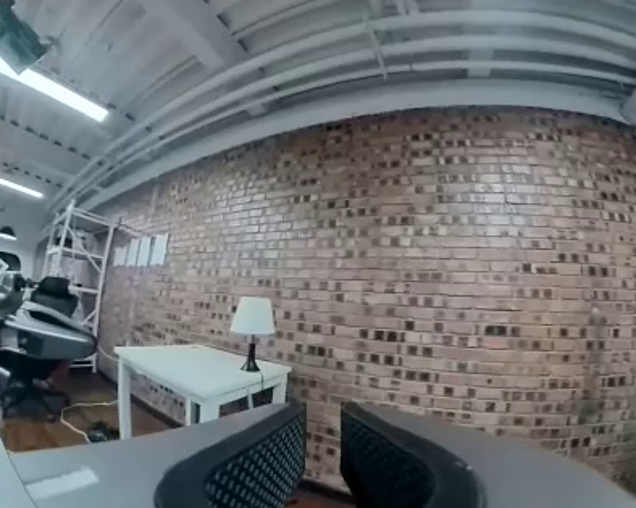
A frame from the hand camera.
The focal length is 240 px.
When the spot at <183, 331> and the spot at <368, 255> are compared by camera distance, the farther is the spot at <183, 331>.
Depth-wise, of the spot at <423, 387> and the spot at <271, 97>, the nearer is the spot at <423, 387>.
Relative to the spot at <465, 326>, the spot at <167, 170> is further back by 1.35 metres.
From where the picture was taken, the spot at <328, 439> is about 1.06 metres away.
distance from the spot at <167, 170> to the spot at <271, 97> is roughly 1.47 metres
Straight-line distance, the spot at <423, 387> to the spot at <328, 439>: 0.58 metres.
